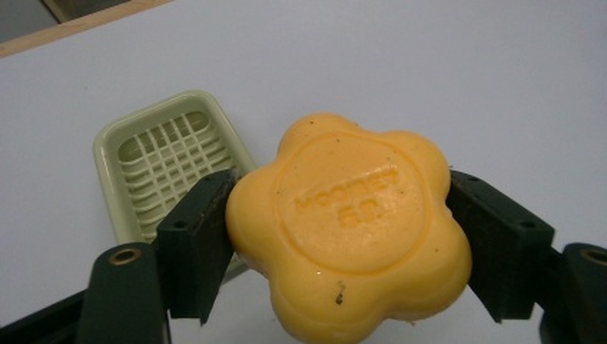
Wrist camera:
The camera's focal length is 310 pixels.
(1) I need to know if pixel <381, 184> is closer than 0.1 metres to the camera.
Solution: Yes.
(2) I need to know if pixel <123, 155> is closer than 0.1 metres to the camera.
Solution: No.
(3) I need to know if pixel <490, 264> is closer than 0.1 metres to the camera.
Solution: Yes.
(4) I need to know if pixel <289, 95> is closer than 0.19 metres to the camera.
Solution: No.
